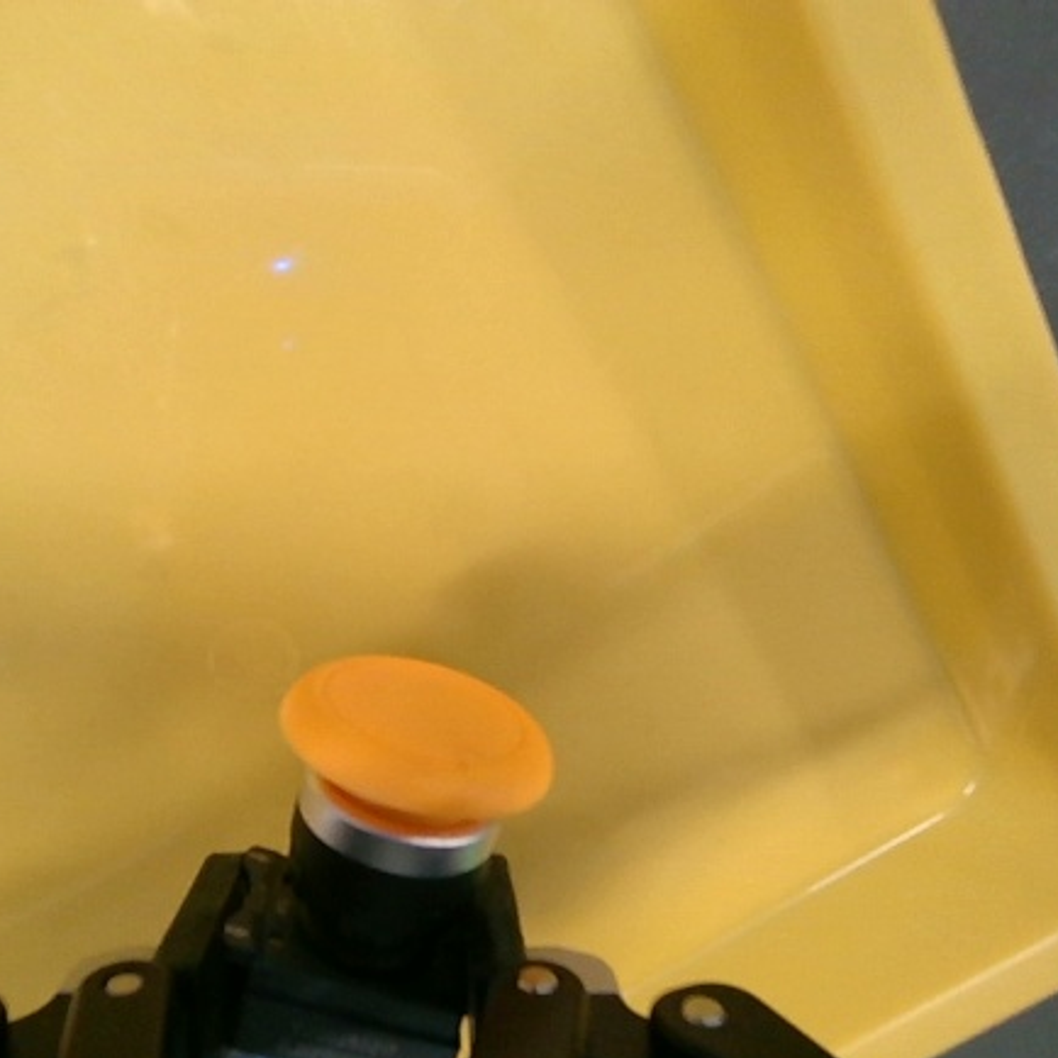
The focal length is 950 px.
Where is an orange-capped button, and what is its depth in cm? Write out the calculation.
Pixel: (415, 737)
Endpoints: (289, 693), (543, 794)
Size in pixels = √((543 - 289)² + (794 - 693)²) = 273 px
True size ≈ 3.9 cm
Depth = focal length × true size / size in pixels = 950 × 3.9 / 273 = 13.6 cm
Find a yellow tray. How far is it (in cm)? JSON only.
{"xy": [101, 366], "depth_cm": 15.2}
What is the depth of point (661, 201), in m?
0.15
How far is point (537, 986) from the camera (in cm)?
11.5
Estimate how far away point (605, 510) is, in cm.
16.9
